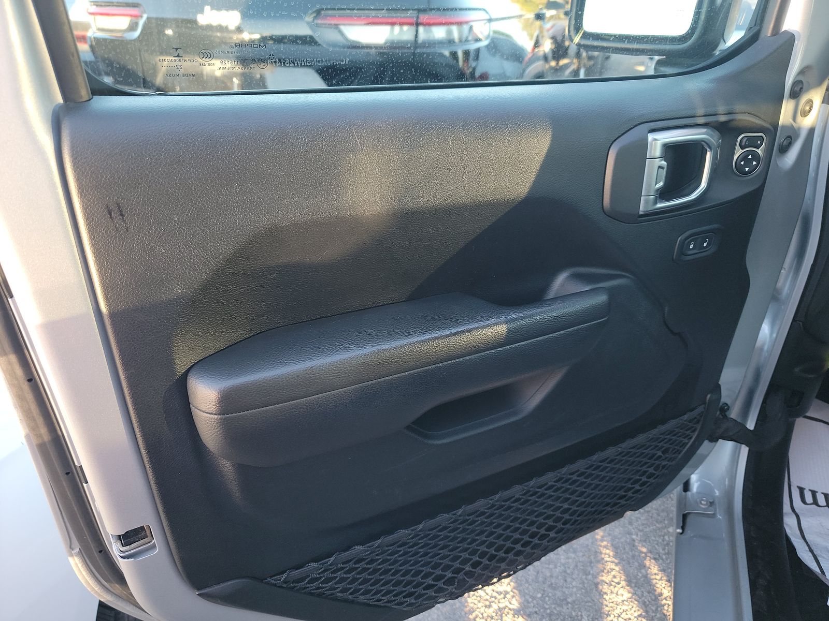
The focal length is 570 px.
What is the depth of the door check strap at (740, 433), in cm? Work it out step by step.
Edges: (708, 438), (788, 415)
True span: about 14.6 cm
Apparent span = sqrt((788 - 708)^2 + (438 - 415)^2) = 83 px
Distance from the camera = focal length * true span / apparent span = 570 * 14.6 / 83 = 100.3 cm
